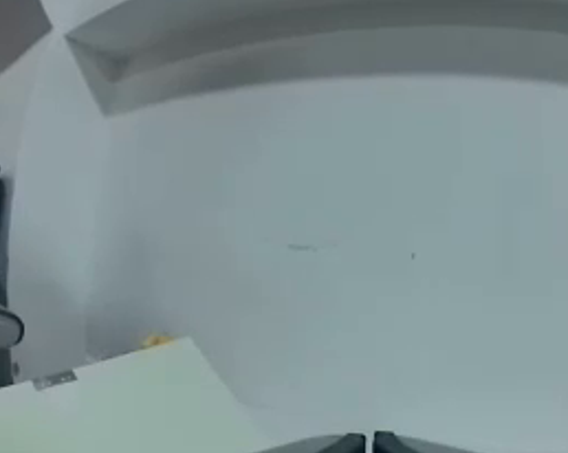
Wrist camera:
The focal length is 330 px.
Who is nearer to the camera, the point at (494, 238) or the point at (137, 20)? Answer: The point at (494, 238)
Who is nearer to the camera, the point at (410, 260) or the point at (249, 73)? Answer: The point at (410, 260)
Who is nearer to the camera, the point at (102, 269) or the point at (342, 210)? Answer: The point at (342, 210)
Can you tell if the point at (392, 38) is more than 110 cm away from the camera? Answer yes or no. Answer: No
Distance between the point at (137, 20) and the point at (410, 260) please
Measure in cm. Answer: 73.7 cm
How much distance lies between the point at (494, 238) and the point at (342, 210), point to point, in cm? Answer: 23.2 cm
